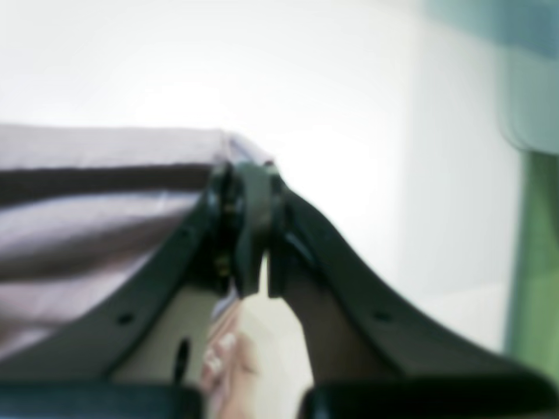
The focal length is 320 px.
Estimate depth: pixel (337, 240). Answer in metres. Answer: Close to 0.084 m.
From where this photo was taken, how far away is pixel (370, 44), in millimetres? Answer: 318 mm.
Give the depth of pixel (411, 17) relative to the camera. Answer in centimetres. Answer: About 33.5 cm.
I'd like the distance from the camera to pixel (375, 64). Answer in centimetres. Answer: Somewhere near 31.6 cm.
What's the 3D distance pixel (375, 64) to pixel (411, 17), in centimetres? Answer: Close to 7.3 cm.
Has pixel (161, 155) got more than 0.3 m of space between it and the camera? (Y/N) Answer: N
